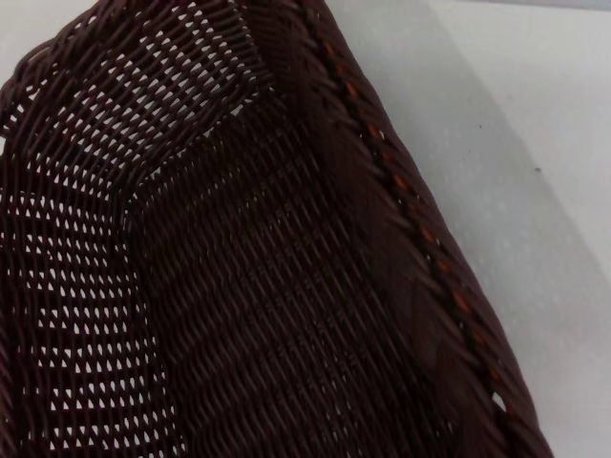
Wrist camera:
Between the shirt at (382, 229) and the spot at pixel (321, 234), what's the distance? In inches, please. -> no shirt in this image
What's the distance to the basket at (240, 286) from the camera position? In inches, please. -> about 12.5 inches
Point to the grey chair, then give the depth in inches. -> not in view
